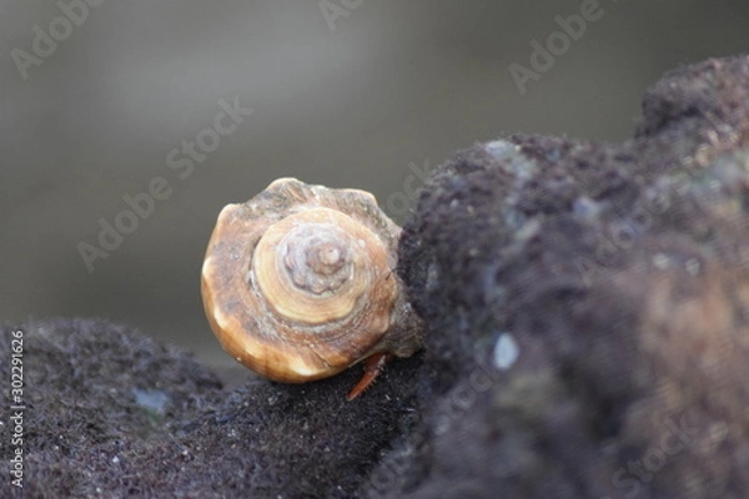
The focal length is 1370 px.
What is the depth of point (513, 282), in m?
0.16
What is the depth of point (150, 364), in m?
0.25
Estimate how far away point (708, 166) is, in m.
0.16
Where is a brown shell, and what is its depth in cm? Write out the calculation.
Position in the image: (306, 281)
Endpoints: (209, 248), (418, 323)
Apparent size = sqrt((418 - 209)^2 + (323 - 248)^2) = 222 px
Physical size ≈ 3.2 cm
Depth = focal length * physical size / apparent size = 1370 * 3.2 / 222 = 19.7 cm
